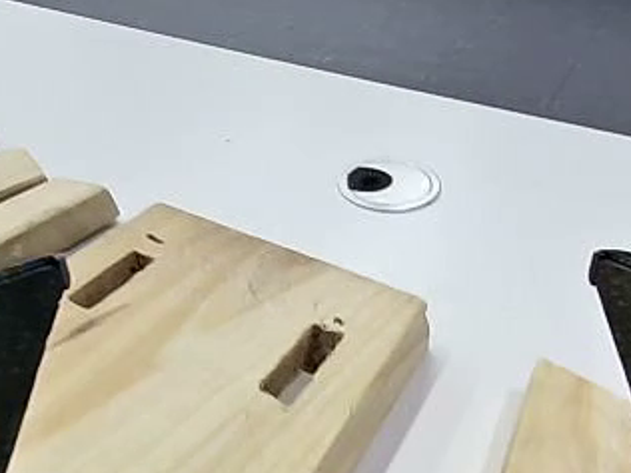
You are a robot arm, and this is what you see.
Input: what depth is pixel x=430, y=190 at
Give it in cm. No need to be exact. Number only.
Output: 34
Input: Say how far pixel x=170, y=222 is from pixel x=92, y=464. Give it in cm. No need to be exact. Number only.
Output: 12
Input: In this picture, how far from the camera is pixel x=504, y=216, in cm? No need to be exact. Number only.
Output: 32
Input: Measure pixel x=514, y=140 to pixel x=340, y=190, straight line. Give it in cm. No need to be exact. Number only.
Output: 13
